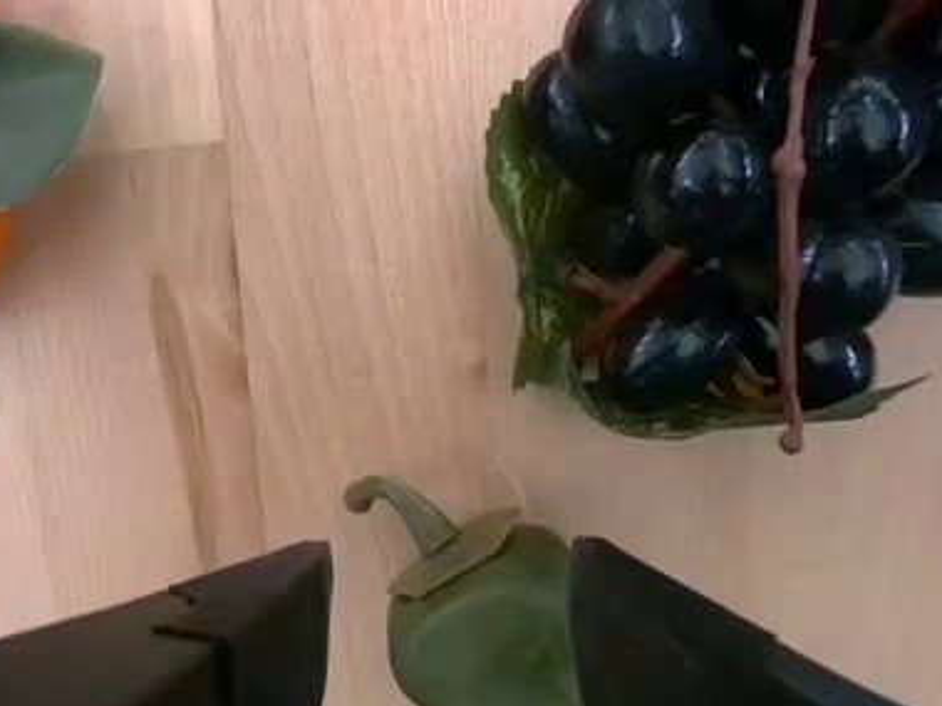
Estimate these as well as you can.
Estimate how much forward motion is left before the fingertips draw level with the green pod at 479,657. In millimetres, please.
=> 15 millimetres
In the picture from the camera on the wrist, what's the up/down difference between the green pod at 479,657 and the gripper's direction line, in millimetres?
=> 23 millimetres down
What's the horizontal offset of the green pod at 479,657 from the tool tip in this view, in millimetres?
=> 8 millimetres right
